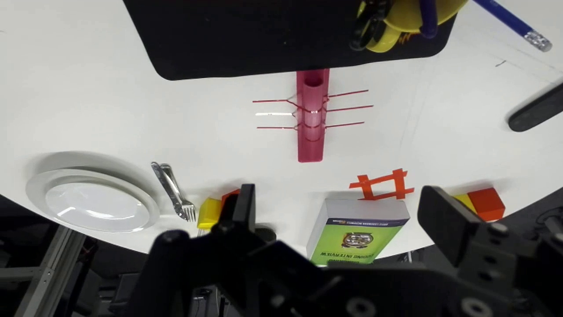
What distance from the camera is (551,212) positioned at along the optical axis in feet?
6.92

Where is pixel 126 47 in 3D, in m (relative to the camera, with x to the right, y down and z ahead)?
(-0.185, -0.135, 0.369)

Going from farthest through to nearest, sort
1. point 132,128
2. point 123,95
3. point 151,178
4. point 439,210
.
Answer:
point 151,178
point 132,128
point 123,95
point 439,210

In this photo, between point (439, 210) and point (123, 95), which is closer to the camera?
point (439, 210)

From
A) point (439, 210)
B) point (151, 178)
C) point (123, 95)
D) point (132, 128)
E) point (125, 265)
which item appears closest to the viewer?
point (439, 210)

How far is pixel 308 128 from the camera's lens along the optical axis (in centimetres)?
44.9

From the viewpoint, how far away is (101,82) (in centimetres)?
40.7

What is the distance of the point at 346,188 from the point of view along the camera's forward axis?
61.4 cm

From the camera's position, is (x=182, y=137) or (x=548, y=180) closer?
(x=182, y=137)

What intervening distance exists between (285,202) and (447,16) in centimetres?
47.2

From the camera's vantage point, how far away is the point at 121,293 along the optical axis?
109.00 inches

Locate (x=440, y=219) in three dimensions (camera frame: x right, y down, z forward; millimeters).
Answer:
(75, 28, 139)

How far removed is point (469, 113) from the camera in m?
0.47

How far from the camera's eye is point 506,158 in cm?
55.1

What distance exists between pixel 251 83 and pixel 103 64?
19.1 centimetres

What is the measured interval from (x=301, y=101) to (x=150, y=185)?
35.2 centimetres

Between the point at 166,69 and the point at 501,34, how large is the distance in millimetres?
420

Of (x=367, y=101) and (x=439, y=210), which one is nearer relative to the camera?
(x=439, y=210)

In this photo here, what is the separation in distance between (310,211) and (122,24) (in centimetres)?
50.3

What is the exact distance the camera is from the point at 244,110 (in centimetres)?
45.1

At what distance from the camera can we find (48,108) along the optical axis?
0.44 m

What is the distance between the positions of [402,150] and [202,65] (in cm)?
36.2

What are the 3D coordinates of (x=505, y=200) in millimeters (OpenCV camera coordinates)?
(502, 93, 662)
